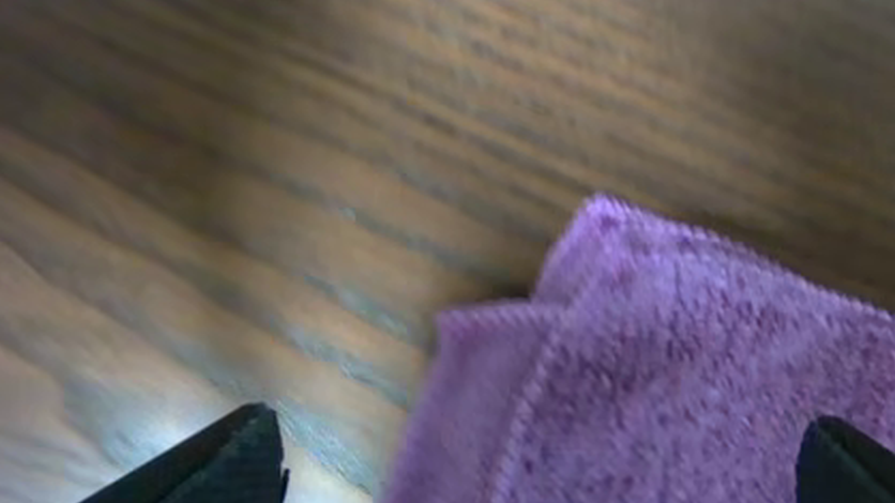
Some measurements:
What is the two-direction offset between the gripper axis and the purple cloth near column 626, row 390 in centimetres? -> right by 1.4, up by 0.3
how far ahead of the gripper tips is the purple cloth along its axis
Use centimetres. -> 1.3
